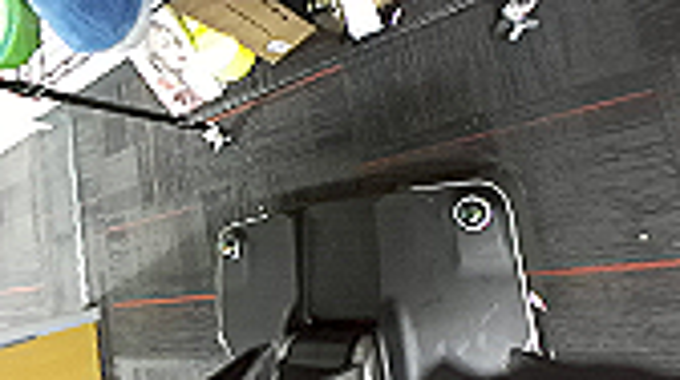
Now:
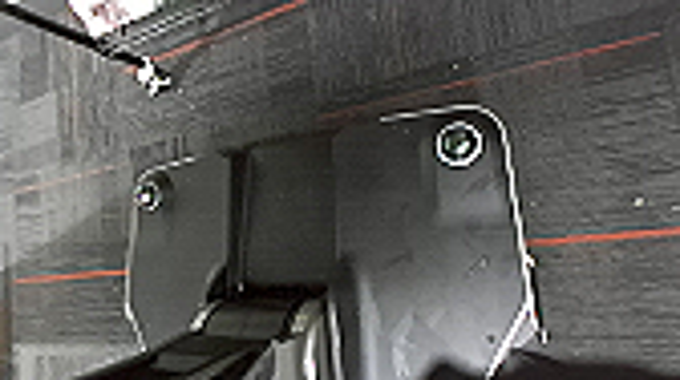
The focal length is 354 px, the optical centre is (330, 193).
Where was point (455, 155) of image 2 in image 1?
[469, 222]
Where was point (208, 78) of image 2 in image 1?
[262, 134]
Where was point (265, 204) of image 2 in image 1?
[322, 253]
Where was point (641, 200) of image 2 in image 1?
[646, 235]
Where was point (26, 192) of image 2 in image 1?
[115, 230]
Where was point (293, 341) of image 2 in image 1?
[355, 369]
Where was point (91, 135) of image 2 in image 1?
[166, 182]
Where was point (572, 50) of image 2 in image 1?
[577, 106]
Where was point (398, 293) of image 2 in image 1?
[432, 328]
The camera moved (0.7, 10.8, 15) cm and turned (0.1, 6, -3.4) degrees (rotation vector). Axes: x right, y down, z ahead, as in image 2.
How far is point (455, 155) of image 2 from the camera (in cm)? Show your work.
Match in image 1: (469, 222)
Lens distortion: small
Without the rotation = (469, 222) rotated by (-0.1, -6, 3.4) degrees = (426, 228)
Parallax in y = 228 - 155 = 73 px
Pixels from centre = 228 - 193 = 35 px
Depth = (focal length * move down - pixels from centre * move ahead) / parallax = (354 * 10.8 - 35 * 15) / 73 = (3823.2 - 525) / 73 = 3298.2 / 73 = 45.2 cm
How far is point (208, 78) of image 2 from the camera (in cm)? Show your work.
Match in image 1: (262, 134)
Lens distortion: small
Without the rotation = (262, 134) rotated by (-0.1, -6, 3.4) degrees = (226, 128)
Parallax in y = 128 - 78 = 50 px
Pixels from centre = 128 - 193 = -65 px
Depth = (focal length * move down - pixels from centre * move ahead) / parallax = (354 * 10.8 - (-65) * 15) / 50 = (3823.2 - (-975)) / 50 = 4798.2 / 50 = 96.0 cm
